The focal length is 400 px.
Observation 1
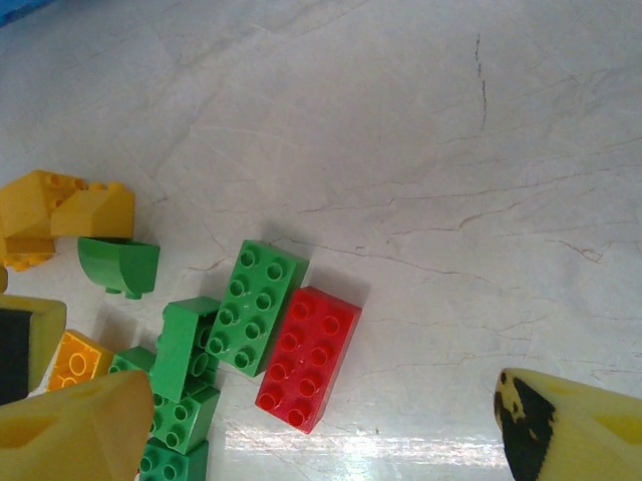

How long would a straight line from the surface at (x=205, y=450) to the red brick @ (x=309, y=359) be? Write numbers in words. ten centimetres
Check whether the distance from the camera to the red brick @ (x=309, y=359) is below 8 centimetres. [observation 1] no
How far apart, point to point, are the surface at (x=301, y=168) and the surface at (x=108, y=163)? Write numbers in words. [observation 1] fourteen centimetres
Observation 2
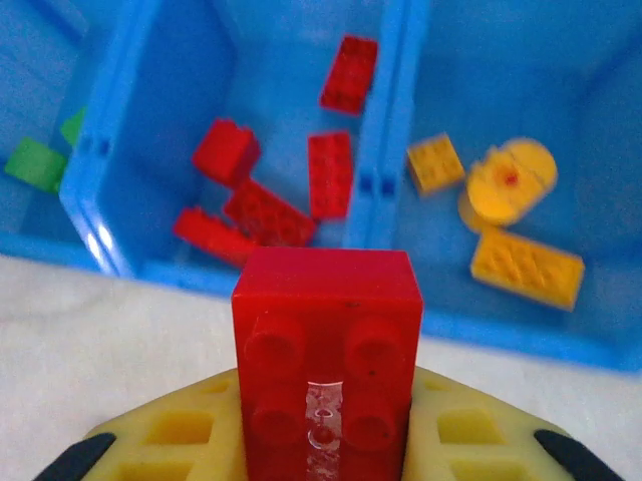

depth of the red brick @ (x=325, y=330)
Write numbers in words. six centimetres
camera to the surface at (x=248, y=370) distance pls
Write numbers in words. seven centimetres
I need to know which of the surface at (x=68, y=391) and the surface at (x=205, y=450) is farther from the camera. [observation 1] the surface at (x=205, y=450)
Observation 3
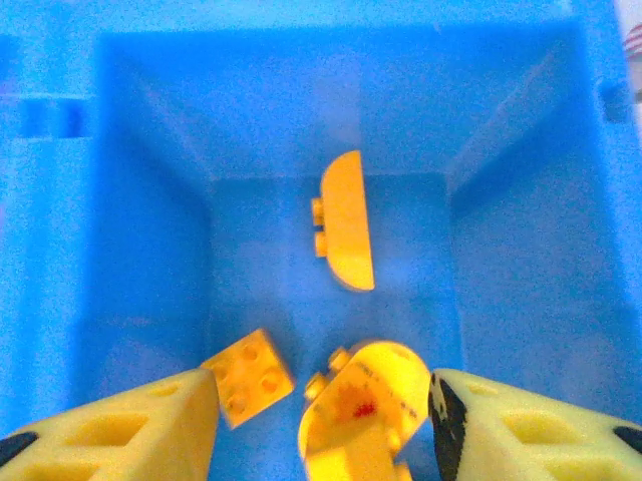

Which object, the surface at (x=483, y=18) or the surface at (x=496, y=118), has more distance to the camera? the surface at (x=496, y=118)
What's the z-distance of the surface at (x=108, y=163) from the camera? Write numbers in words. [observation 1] twenty-six centimetres
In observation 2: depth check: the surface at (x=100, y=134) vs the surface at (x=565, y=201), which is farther the surface at (x=565, y=201)
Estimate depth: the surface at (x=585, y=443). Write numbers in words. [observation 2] twenty-five centimetres
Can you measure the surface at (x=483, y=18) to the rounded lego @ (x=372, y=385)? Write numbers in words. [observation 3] thirteen centimetres
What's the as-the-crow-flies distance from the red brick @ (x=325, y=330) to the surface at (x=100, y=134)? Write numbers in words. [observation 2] twenty centimetres
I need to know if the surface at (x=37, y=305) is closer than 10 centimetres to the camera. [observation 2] no
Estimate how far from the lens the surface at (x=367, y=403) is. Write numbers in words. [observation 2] seven centimetres
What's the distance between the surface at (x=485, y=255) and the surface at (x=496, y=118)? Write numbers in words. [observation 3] six centimetres
